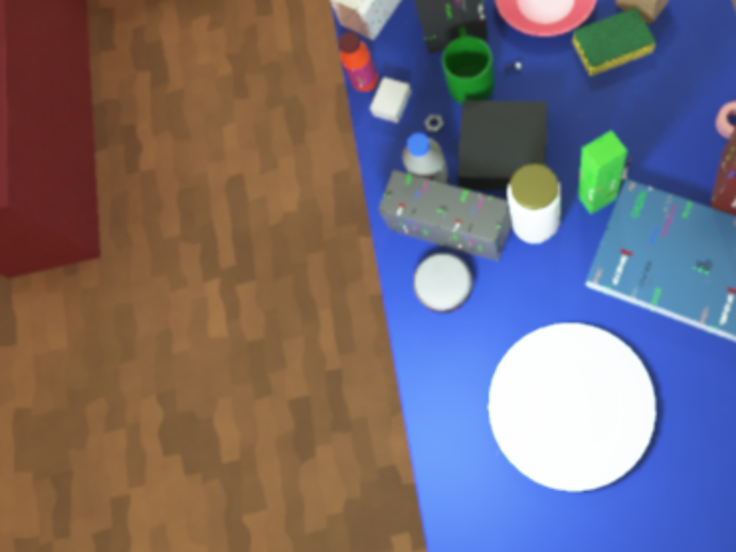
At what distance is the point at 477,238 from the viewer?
1.08 meters

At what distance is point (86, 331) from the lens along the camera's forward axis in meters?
2.15

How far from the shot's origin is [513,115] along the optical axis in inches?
45.85

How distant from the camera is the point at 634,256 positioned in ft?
3.57

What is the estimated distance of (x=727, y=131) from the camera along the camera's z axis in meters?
1.12

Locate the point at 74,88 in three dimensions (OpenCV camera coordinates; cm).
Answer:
(-79.4, -51.7, 225.5)

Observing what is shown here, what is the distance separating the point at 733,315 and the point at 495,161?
40.3 centimetres

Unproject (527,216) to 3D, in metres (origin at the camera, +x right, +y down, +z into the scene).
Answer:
(0.217, -0.081, 1.049)

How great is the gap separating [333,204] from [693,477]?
1.28 metres

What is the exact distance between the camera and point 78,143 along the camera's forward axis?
2208 millimetres

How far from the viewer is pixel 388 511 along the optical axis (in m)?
1.85

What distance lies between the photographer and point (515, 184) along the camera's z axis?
3.397ft

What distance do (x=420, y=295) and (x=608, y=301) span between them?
272 millimetres

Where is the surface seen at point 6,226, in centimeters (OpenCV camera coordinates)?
(-82.3, -11.7, 193.3)

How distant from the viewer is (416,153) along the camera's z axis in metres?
1.09
